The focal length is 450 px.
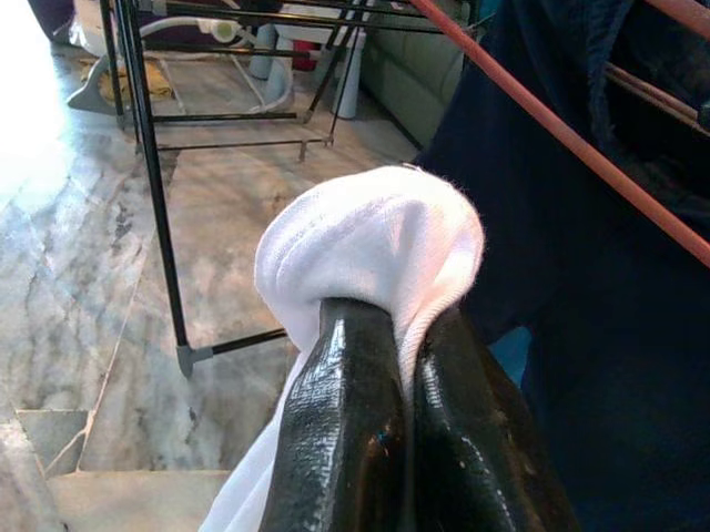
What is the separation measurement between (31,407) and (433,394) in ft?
2.798

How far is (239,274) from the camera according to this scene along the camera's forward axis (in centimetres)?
97.1

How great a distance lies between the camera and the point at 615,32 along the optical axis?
249 millimetres

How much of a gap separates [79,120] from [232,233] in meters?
0.558

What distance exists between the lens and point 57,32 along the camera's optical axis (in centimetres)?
134.3

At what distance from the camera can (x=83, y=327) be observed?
80.9 cm

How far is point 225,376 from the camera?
0.811 m

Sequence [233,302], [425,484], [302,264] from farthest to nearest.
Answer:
[233,302], [302,264], [425,484]

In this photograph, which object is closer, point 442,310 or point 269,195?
point 442,310

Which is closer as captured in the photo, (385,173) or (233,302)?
(385,173)

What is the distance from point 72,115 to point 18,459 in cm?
90.3

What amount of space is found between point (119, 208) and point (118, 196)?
43mm

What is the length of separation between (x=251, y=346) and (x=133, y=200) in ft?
1.559

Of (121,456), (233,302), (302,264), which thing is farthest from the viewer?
(233,302)

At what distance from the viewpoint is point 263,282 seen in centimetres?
9.6

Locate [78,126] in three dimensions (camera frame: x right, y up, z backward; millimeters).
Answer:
(-728, 357, -1163)

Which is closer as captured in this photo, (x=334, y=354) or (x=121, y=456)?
(x=334, y=354)

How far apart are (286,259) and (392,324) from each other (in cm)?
2.5

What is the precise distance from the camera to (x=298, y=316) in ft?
0.300

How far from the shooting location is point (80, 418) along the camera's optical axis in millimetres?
708

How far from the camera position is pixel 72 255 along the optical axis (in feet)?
2.963

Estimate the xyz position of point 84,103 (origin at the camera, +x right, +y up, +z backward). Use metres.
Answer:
(-0.704, 0.414, -1.152)

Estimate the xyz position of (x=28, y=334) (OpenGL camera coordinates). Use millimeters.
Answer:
(-573, -121, -778)
